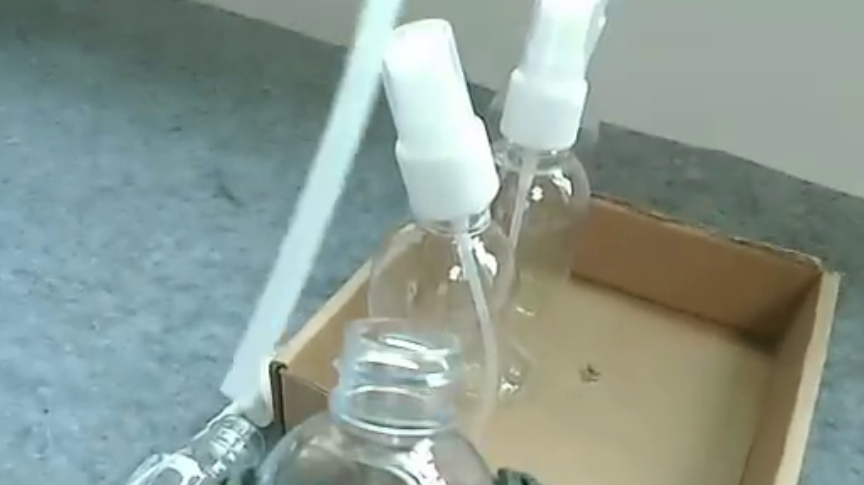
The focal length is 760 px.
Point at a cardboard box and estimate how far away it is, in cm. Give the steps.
Pixel: (661, 414)
Edges: (524, 389), (800, 467)
Size in the image = sqrt((800 - 524)^2 + (467 - 389)^2) = 287 px
Real size ≈ 10.0 cm
Distance from the camera = focal length * real size / size in the image = 760 * 10.0 / 287 = 26.5 cm
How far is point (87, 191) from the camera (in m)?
0.378
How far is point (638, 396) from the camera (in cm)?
29.1
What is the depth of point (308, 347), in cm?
24.6
